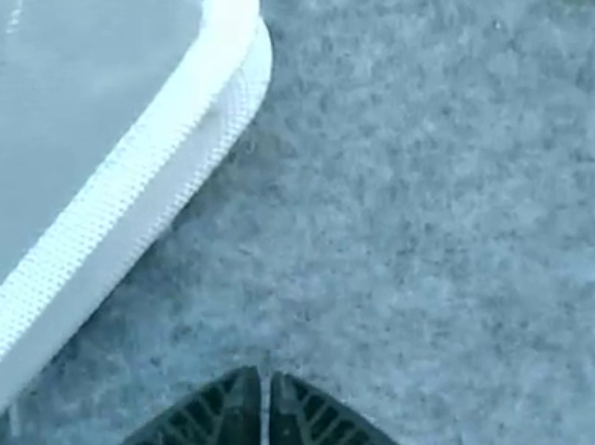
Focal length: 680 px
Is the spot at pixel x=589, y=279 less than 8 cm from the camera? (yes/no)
no
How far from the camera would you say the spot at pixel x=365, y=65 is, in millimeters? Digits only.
156
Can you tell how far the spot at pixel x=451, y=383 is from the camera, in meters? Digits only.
0.137
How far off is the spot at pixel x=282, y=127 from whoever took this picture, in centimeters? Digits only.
15.5
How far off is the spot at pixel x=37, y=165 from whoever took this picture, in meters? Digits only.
0.153
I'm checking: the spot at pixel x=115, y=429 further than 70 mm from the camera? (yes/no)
yes
